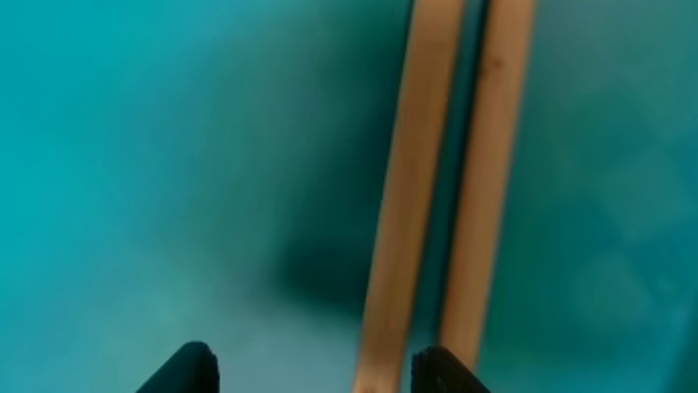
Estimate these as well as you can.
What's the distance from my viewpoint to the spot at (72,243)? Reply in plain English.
The spot at (72,243) sits about 0.122 metres away.
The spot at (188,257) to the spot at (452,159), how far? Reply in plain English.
Just about 0.051 metres.
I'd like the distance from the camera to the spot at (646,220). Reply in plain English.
The camera is 0.111 metres from the spot at (646,220).
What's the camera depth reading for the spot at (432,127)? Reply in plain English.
Roughly 0.111 metres.
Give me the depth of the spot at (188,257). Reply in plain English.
It's about 0.120 metres away.
